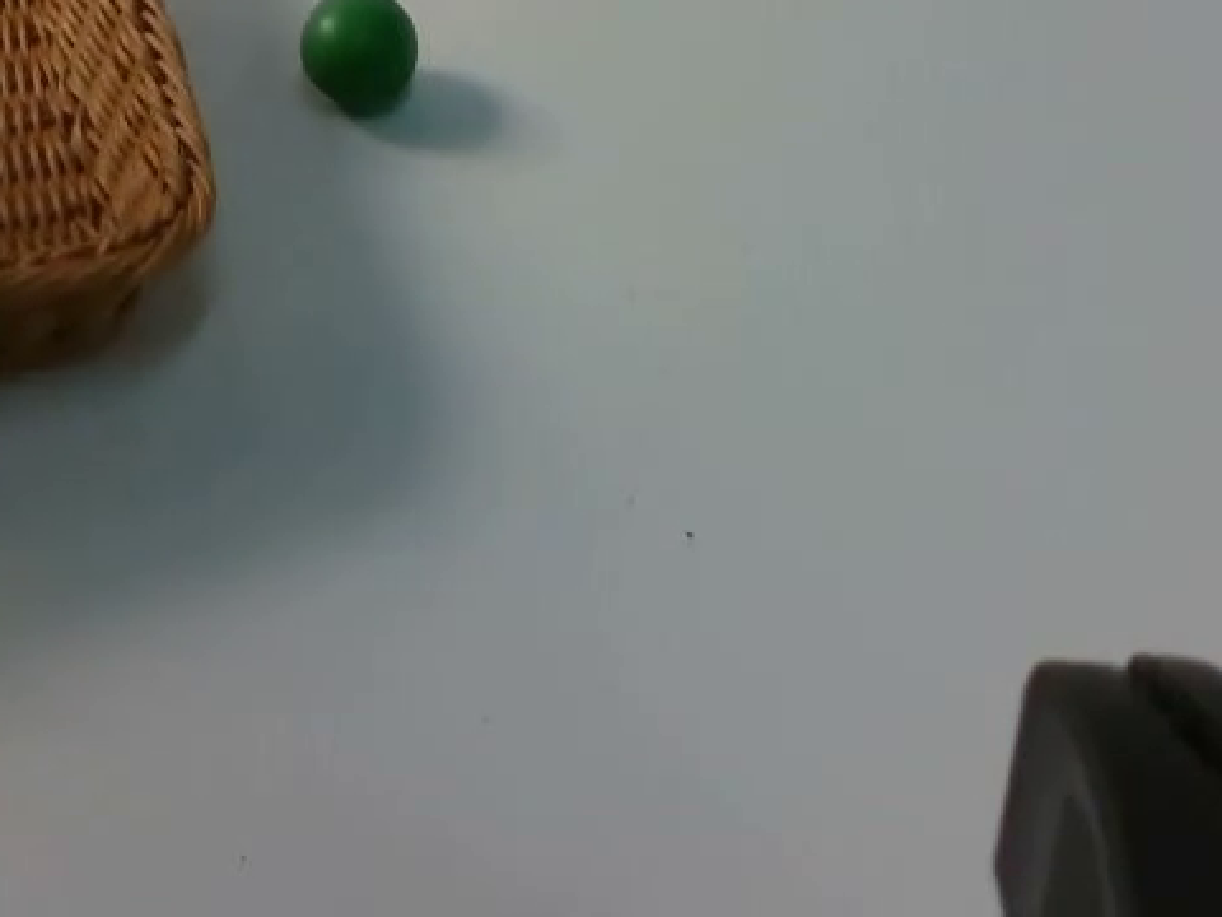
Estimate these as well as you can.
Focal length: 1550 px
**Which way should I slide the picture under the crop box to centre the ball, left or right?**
Right

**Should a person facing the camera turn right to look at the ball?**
Yes

